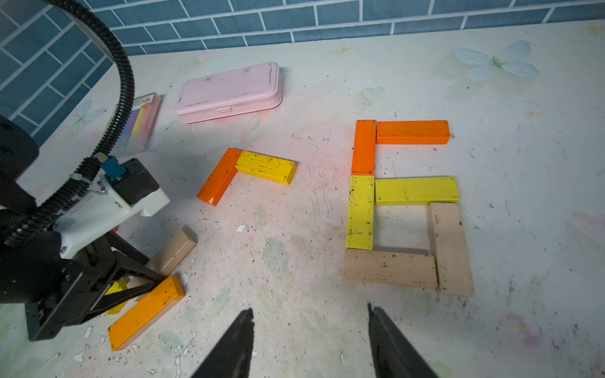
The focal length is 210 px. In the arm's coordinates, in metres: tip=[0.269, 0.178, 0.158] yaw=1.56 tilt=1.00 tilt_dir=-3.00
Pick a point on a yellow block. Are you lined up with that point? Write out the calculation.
Yellow block: at (404, 192)
Going straight down, the gripper lands at: (337, 323)
Gap right in the picture ≈ 0.089 m
Gap up in the picture ≈ 0.127 m
Picture right, in the arm's axes = (cos(yaw), sin(yaw)) = (cos(1.56), sin(1.56)) = (0.011, 1.000)
Picture up, in the arm's axes = (-sin(yaw), cos(yaw)) = (-1.000, 0.011)
Move = gap right * picture right + gap up * picture up = 0.089 * (0.011, 1.000) + 0.127 * (-1.000, 0.011) = (-0.126, 0.090) m
New position = tip + move = (0.269, 0.178) + (-0.126, 0.090) = (0.143, 0.268) m
Distance to move = sqrt((-0.126)^2 + 0.090^2) = 0.155 m
Lined up (within 0.02 m)? 0.155 >= 0.02, so no
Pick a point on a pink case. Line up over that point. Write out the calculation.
Pink case: at (240, 91)
Going straight down, the gripper lands at: (337, 323)
Gap right in the picture ≈ -0.146 m
Gap up in the picture ≈ 0.331 m
Picture right, in the arm's axes = (cos(yaw), sin(yaw)) = (cos(1.56), sin(1.56)) = (0.011, 1.000)
Picture up, in the arm's axes = (-sin(yaw), cos(yaw)) = (-1.000, 0.011)
Move = gap right * picture right + gap up * picture up = -0.146 * (0.011, 1.000) + 0.331 * (-1.000, 0.011) = (-0.333, -0.142) m
New position = tip + move = (0.269, 0.178) + (-0.333, -0.142) = (-0.064, 0.036) m
Distance to move = sqrt((-0.333)^2 + (-0.142)^2) = 0.362 m
Lined up to begin with (within 0.02 m)? 0.362 >= 0.02, so no
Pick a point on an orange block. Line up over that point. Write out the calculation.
Orange block: at (215, 186)
Going straight down, the gripper lands at: (337, 323)
Gap right in the picture ≈ -0.168 m
Gap up in the picture ≈ 0.161 m
Picture right, in the arm's axes = (cos(yaw), sin(yaw)) = (cos(1.56), sin(1.56)) = (0.011, 1.000)
Picture up, in the arm's axes = (-sin(yaw), cos(yaw)) = (-1.000, 0.011)
Move = gap right * picture right + gap up * picture up = -0.168 * (0.011, 1.000) + 0.161 * (-1.000, 0.011) = (-0.163, -0.166) m
New position = tip + move = (0.269, 0.178) + (-0.163, -0.166) = (0.106, 0.012) m
Distance to move = sqrt((-0.163)^2 + (-0.166)^2) = 0.233 m
Lined up to begin with (within 0.02 m)? 0.233 >= 0.02, so no
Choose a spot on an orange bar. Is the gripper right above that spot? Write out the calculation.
Orange bar: at (402, 131)
Going straight down, the gripper lands at: (337, 323)
Gap right in the picture ≈ 0.104 m
Gap up in the picture ≈ 0.214 m
Picture right, in the arm's axes = (cos(yaw), sin(yaw)) = (cos(1.56), sin(1.56)) = (0.011, 1.000)
Picture up, in the arm's axes = (-sin(yaw), cos(yaw)) = (-1.000, 0.011)
Move = gap right * picture right + gap up * picture up = 0.104 * (0.011, 1.000) + 0.214 * (-1.000, 0.011) = (-0.213, 0.106) m
New position = tip + move = (0.269, 0.178) + (-0.213, 0.106) = (0.056, 0.284) m
Distance to move = sqrt((-0.213)^2 + 0.106^2) = 0.238 m
Lined up (within 0.02 m)? 0.238 >= 0.02, so no
